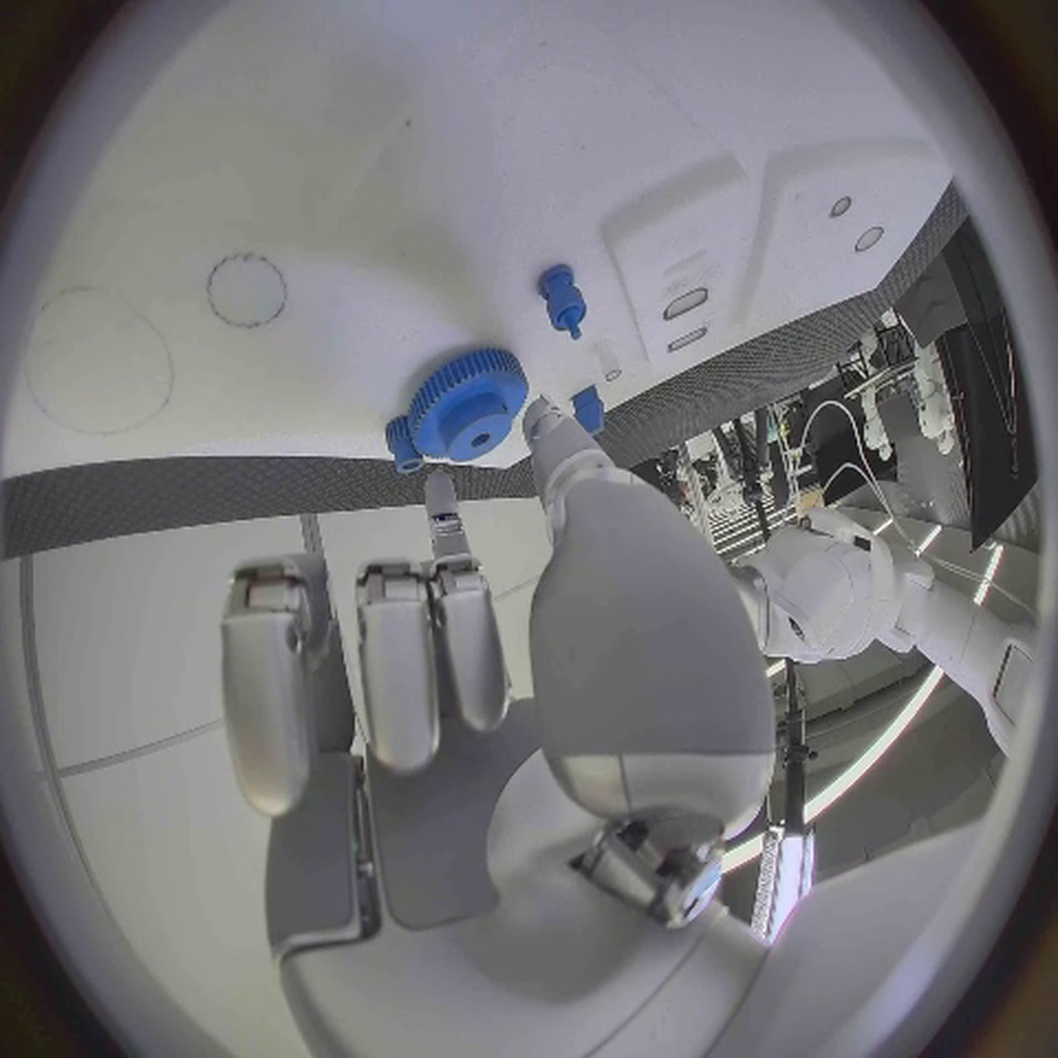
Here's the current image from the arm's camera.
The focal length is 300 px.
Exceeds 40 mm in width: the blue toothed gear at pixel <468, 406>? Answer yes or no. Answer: yes
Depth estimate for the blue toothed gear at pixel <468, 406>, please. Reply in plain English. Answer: The blue toothed gear at pixel <468, 406> sits about 133 mm away.
